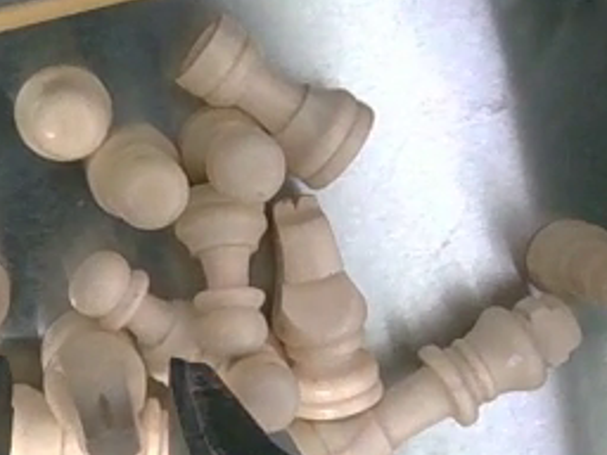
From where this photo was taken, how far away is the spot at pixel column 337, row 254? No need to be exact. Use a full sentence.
Measured from the camera, the spot at pixel column 337, row 254 is 177 mm away.
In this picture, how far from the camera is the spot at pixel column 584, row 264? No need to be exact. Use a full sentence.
The distance from the camera to the spot at pixel column 584, row 264 is 190 mm.
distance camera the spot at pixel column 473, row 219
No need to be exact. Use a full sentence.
From where the picture was taken, the spot at pixel column 473, row 219 is about 200 mm away.
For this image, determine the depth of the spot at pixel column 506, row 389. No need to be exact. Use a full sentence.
From the lens, the spot at pixel column 506, row 389 is about 193 mm away.
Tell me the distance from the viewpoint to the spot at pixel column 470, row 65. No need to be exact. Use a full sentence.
The distance from the camera to the spot at pixel column 470, row 65 is 194 mm.
